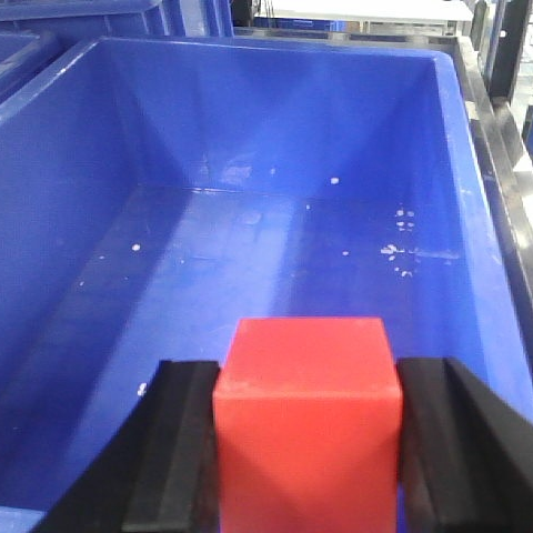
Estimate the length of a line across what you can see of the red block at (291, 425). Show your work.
Real size ≈ 3.1 cm
Endpoints: (214, 425), (401, 425)
Apparent size = 401 - 214 = 187 px
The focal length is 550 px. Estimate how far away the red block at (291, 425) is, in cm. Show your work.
Depth = focal length · real size / apparent size = 550 · 3.1 / 187 = 9.1 cm
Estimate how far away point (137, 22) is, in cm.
55.0
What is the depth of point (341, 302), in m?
0.49
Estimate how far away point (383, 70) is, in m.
0.52
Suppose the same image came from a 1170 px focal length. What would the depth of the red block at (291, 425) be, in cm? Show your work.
Depth = focal length · real size / apparent size = 1170 · 3.1 / 187 = 19.4 cm
